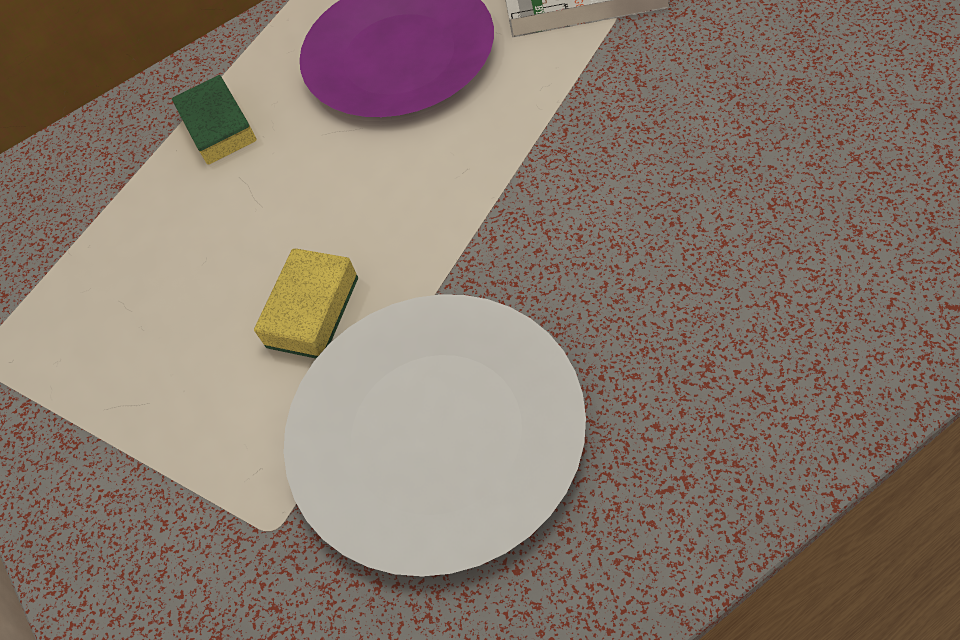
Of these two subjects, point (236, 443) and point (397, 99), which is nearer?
point (236, 443)

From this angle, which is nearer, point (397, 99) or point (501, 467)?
point (501, 467)

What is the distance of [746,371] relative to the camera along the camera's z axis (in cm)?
81.2

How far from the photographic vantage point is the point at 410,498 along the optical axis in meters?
0.790

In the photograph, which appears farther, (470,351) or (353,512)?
(470,351)

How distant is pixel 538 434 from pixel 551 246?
208 mm

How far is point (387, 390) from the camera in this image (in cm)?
84.8

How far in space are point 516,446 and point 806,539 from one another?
0.247m

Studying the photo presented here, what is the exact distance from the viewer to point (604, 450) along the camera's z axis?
79.3cm

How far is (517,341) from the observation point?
0.843 metres

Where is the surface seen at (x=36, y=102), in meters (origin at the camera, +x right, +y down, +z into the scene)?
(-0.635, -0.311, 1.315)

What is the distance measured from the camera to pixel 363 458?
0.816 metres

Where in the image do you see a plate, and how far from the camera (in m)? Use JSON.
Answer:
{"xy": [394, 53], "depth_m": 1.082}

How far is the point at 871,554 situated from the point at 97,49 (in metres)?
1.455

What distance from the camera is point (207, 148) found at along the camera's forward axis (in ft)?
3.342

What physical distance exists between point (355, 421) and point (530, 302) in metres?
0.200

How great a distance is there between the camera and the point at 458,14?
109.1cm

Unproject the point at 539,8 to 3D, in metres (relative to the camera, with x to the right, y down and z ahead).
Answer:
(0.068, -0.356, 1.052)
